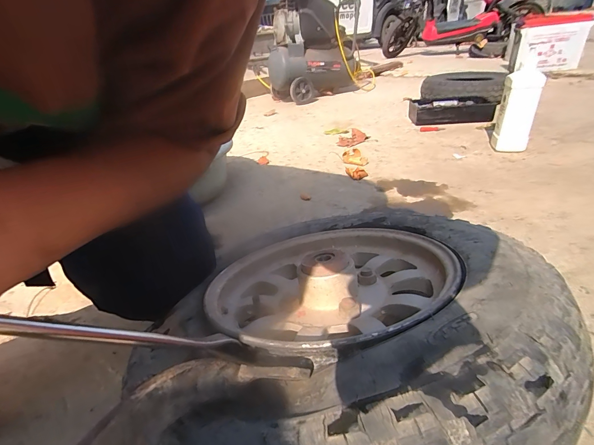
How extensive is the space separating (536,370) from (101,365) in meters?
0.487

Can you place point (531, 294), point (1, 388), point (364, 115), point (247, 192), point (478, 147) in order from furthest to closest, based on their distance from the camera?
point (364, 115) → point (478, 147) → point (247, 192) → point (1, 388) → point (531, 294)

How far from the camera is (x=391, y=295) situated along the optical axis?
0.330 meters

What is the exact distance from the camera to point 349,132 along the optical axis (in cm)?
120.6

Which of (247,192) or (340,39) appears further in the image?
(340,39)

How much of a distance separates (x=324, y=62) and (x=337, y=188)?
4.199ft

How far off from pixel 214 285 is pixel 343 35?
6.457 ft

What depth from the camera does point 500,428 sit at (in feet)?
0.502

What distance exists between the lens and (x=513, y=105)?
86.1cm

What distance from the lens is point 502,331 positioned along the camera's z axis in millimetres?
193

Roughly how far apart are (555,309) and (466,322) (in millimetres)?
65

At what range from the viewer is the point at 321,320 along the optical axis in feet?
1.011

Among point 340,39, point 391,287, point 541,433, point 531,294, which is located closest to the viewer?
point 541,433

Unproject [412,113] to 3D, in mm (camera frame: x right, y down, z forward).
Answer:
(486, -459, 1299)

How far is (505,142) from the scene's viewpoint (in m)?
0.901

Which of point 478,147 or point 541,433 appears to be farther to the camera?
point 478,147

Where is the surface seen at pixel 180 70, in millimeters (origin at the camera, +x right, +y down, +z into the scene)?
(-74, -97, 197)

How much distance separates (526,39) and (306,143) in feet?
4.889

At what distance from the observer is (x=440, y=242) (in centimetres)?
36.0

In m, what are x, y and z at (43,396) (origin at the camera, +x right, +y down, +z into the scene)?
(-0.322, 0.221, 0.392)

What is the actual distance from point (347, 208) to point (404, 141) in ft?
1.723

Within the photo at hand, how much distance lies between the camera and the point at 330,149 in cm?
111.2

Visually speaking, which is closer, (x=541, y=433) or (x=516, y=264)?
(x=541, y=433)
